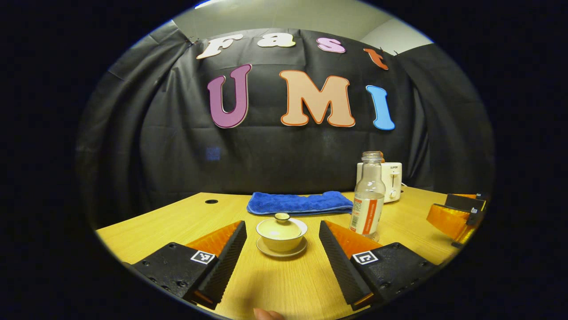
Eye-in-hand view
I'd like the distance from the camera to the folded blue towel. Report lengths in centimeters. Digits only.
40.2
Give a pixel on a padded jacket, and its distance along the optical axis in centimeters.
Not in the image
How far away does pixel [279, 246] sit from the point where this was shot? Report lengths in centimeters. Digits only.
18.8
